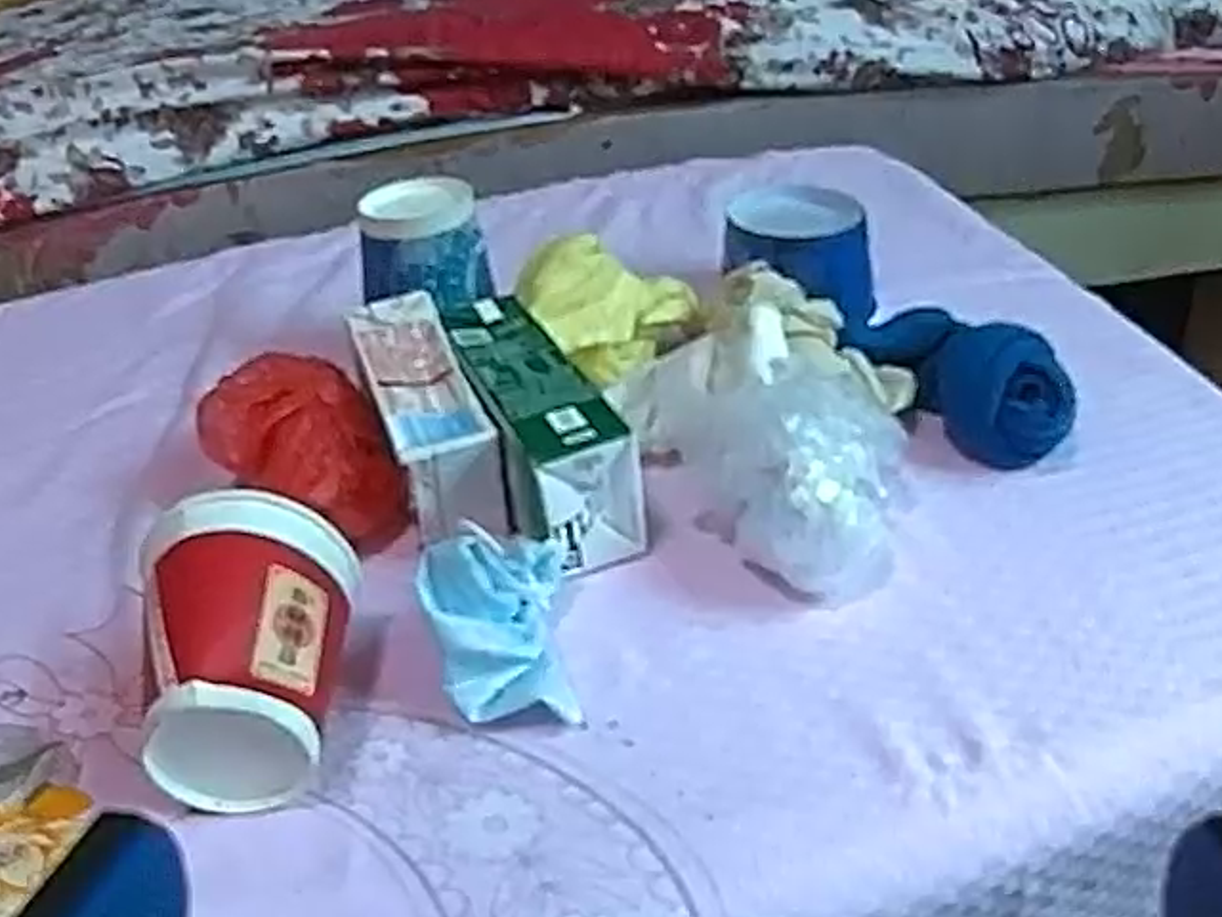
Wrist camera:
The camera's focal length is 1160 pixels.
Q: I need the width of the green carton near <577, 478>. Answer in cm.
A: About 4.1 cm, judging by the image.
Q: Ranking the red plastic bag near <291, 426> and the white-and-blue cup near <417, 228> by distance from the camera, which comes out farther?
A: The more distant is the white-and-blue cup.
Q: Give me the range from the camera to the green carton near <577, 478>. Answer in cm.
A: About 39.3 cm.
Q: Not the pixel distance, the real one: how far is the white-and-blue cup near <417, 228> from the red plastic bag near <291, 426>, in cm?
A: ~11.8 cm
